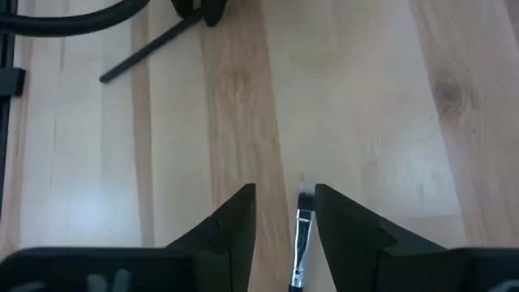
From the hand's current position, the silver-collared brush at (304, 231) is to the right.
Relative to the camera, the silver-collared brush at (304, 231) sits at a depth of one hundred forty-two millimetres.
